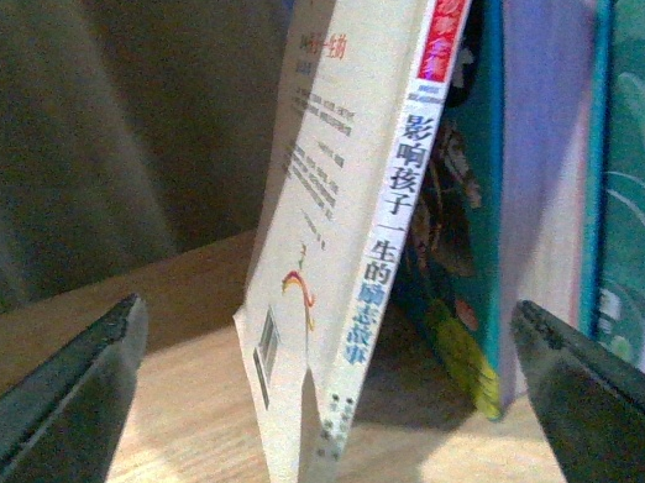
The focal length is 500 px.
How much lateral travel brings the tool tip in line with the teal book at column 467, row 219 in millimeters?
right by 55
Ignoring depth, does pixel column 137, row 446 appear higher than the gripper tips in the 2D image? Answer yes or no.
no
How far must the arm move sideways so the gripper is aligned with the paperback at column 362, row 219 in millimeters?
right by 10
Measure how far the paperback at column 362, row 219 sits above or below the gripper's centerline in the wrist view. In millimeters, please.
up by 9
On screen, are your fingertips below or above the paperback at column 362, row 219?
below
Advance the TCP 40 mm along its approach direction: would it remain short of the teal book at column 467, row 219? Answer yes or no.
yes
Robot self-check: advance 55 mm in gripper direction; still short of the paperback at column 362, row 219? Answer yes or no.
no
